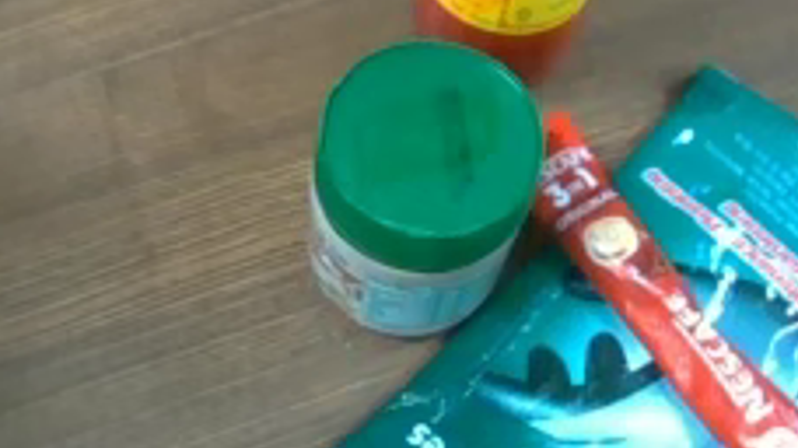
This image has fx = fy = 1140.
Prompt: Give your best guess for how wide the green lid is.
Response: Maybe 2.5 inches.

